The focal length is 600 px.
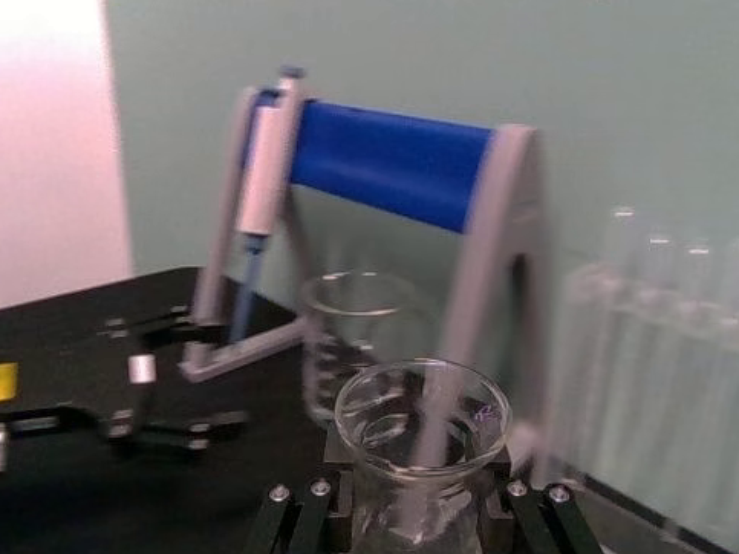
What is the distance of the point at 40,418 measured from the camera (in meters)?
0.331

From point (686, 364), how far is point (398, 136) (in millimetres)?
250

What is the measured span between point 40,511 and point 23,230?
2.270ft

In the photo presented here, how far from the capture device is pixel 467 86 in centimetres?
48.2

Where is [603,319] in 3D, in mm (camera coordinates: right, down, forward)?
(150, 27, 382)

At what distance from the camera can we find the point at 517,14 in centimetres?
43.2

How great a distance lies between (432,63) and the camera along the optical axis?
502 millimetres

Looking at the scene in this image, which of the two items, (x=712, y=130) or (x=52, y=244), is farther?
(x=52, y=244)

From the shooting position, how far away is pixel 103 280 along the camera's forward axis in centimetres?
109.9

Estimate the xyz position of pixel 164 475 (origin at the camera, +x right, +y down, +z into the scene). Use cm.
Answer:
(-15.5, 15.0, 46.5)

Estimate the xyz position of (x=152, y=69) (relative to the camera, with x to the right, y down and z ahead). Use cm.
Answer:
(-31.9, -30.5, 87.9)

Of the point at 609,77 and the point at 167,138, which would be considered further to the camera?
the point at 167,138

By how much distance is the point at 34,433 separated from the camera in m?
0.335

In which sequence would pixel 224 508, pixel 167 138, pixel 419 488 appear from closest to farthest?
pixel 419 488 → pixel 224 508 → pixel 167 138

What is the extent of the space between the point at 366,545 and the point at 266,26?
0.625 m

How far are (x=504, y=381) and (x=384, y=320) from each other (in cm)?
13.1

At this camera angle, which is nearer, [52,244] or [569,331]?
[569,331]

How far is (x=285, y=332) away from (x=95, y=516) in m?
0.281

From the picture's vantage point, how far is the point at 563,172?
0.437 m

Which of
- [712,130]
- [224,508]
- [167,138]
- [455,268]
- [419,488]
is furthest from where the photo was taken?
[167,138]

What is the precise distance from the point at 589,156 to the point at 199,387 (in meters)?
0.401

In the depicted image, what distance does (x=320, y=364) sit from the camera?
19.90 inches

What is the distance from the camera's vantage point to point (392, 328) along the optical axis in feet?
1.602
